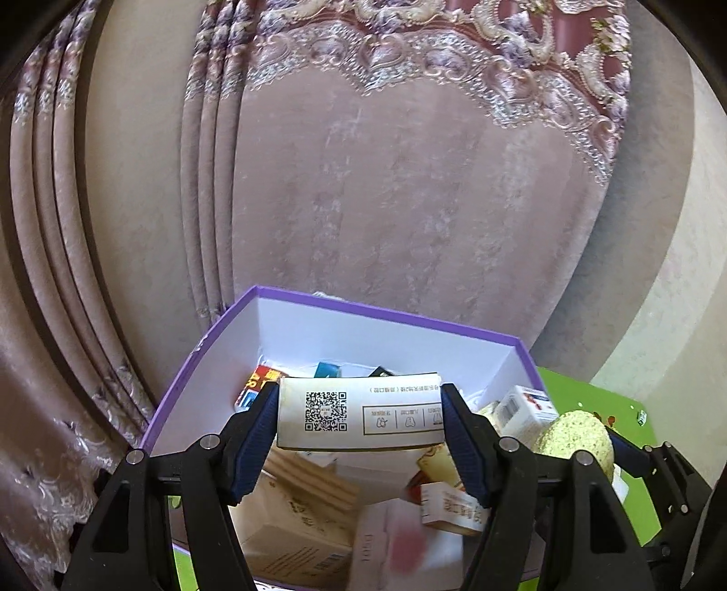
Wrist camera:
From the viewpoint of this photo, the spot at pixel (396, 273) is 62 cm away.
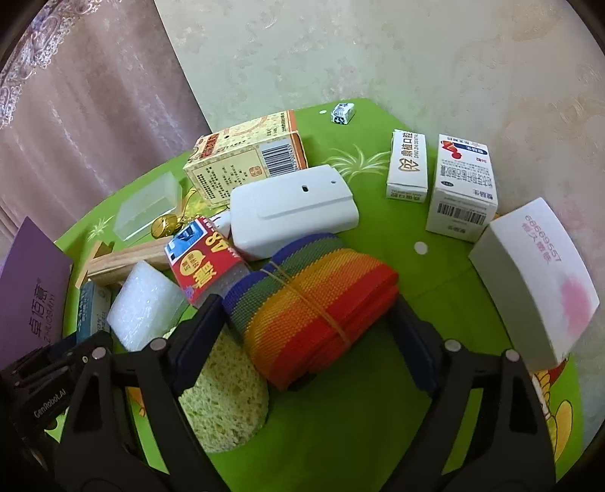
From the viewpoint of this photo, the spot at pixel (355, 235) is 15 cm away.
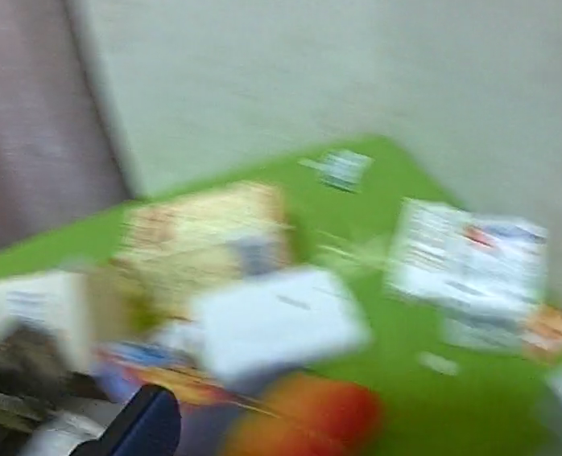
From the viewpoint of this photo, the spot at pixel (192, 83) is 37 cm away.
